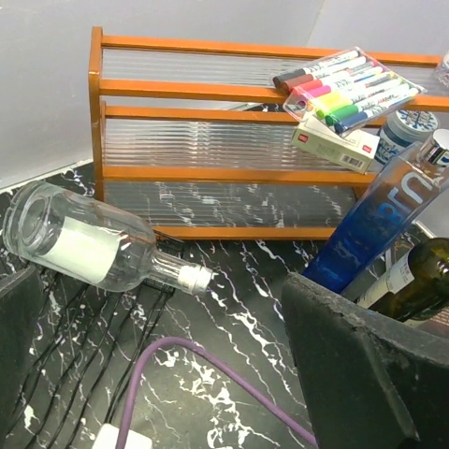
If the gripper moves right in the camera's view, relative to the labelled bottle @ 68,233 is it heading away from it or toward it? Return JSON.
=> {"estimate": "away from it"}
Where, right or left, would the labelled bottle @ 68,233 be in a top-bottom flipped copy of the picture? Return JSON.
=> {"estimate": "left"}
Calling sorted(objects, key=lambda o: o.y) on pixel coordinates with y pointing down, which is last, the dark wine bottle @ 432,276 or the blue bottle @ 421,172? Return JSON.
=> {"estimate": "the dark wine bottle"}
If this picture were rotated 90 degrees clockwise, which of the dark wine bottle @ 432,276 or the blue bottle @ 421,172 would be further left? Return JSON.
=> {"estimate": "the dark wine bottle"}
